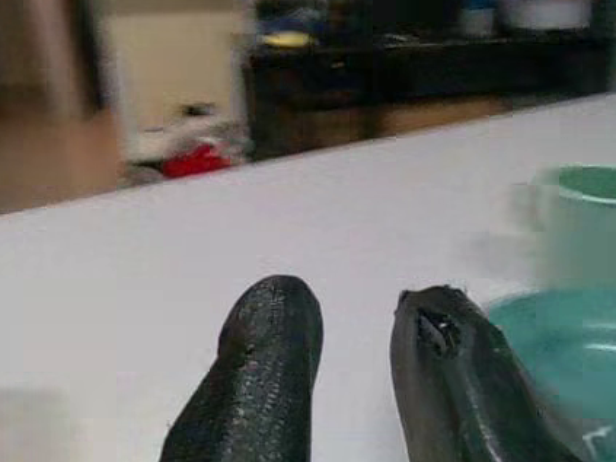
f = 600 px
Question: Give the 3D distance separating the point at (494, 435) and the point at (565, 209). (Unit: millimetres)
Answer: 355 millimetres

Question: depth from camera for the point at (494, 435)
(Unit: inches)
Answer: 2.4 inches

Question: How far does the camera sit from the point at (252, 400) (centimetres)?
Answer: 6.6 centimetres

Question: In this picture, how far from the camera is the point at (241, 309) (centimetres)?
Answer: 9.0 centimetres

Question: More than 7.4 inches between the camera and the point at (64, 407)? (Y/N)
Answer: Y

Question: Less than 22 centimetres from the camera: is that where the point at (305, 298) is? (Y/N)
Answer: Y

